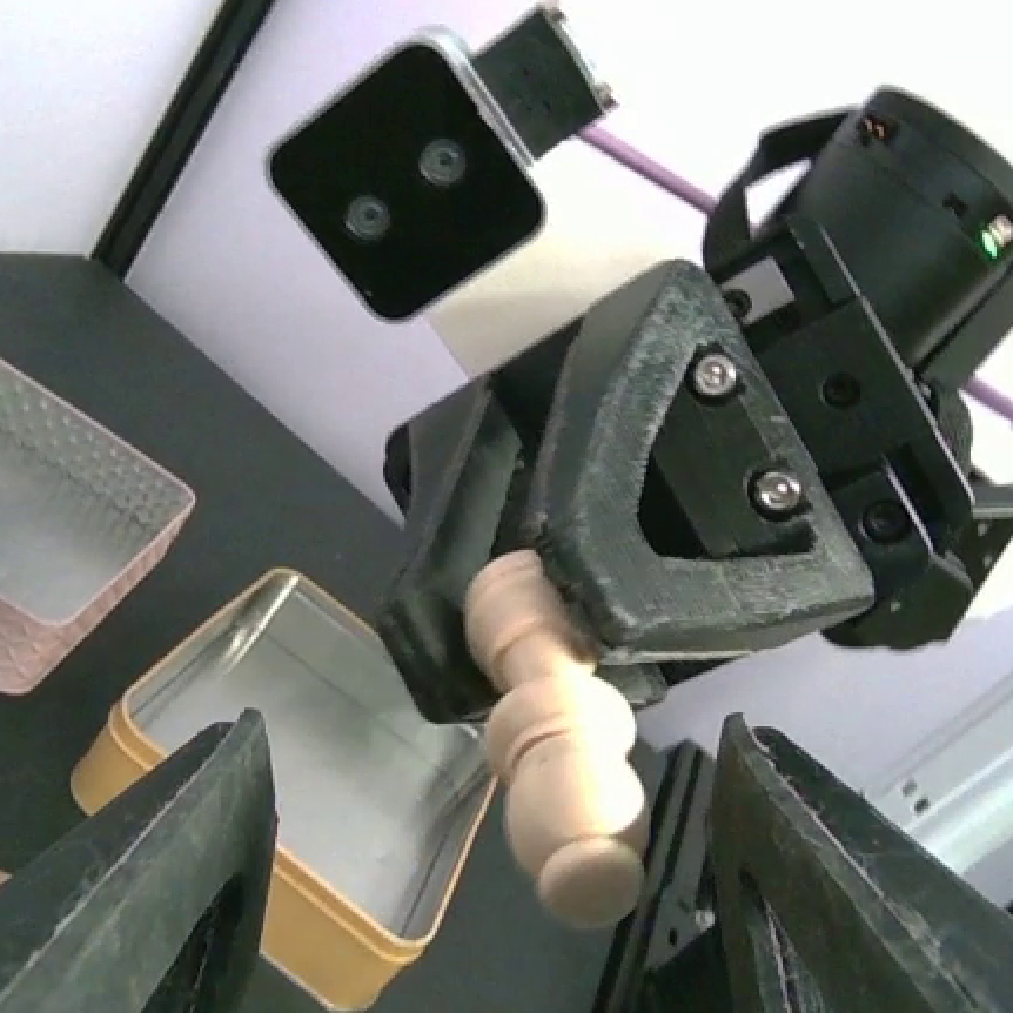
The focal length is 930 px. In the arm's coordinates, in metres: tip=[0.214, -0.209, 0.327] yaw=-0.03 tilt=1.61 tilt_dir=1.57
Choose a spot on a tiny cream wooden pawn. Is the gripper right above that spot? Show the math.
Tiny cream wooden pawn: pixel (562, 732)
Where the gripper would land: (496, 774)
Error right in the image: about -0.002 m
Error up in the image: about -0.008 m (as if seen from straight overhead; perspective puts the point's pixel above the landing spot)
Image right, in the arm's axes = (cos(yaw), sin(yaw)) = (cos(-0.03), sin(-0.03)) = (1.000, -0.030)
Image up, in the arm's axes = (-sin(yaw), cos(yaw)) = (0.030, 1.000)
Move = error right * image right + error up * image up = -0.002 * (1.000, -0.030) + (-0.008) * (0.030, 1.000) = (-0.002, -0.008) m
New position = tip + move = (0.214, -0.209) + (-0.002, -0.008) = (0.212, -0.217) m
Distance to move = sqrt((-0.002)^2 + (-0.008)^2) = 0.008 m
Lined up (within 0.02 m)? 0.008 < 0.02, so yes
